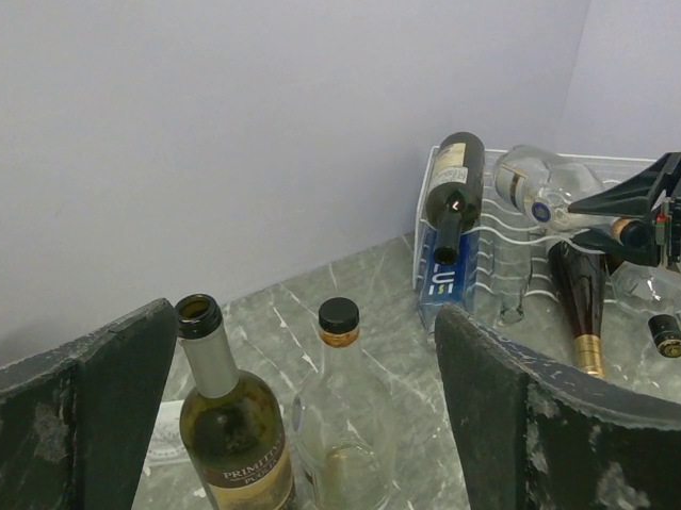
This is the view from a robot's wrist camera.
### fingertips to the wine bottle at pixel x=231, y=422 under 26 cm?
yes

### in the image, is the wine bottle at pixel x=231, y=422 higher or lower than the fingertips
lower

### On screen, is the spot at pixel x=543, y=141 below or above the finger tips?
above

